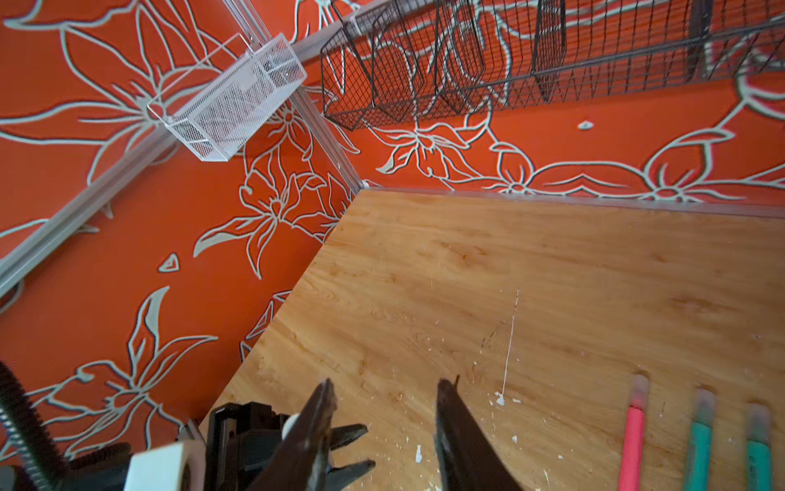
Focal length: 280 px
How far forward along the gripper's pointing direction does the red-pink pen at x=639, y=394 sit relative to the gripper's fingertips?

15.1 centimetres

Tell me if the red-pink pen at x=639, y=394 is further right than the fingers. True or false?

True

